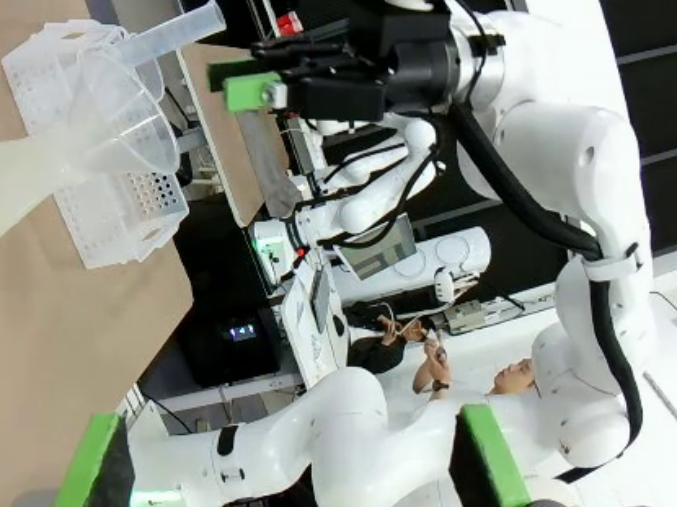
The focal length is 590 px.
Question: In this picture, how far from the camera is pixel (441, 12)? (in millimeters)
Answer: about 421 millimeters

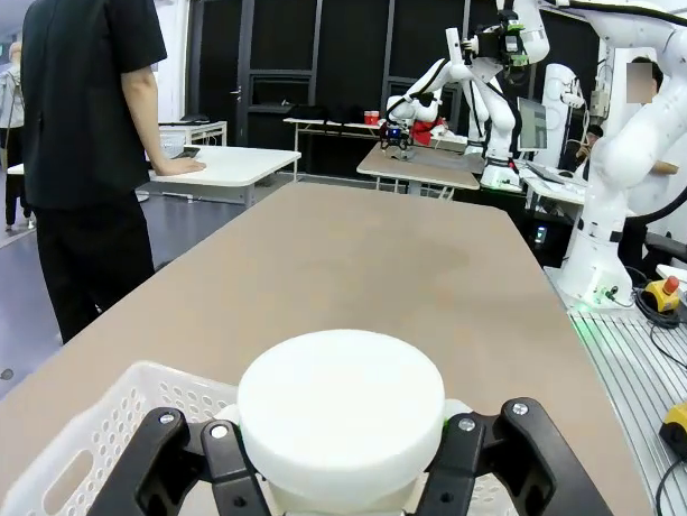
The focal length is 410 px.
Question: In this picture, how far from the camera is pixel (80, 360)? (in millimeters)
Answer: about 350 millimeters

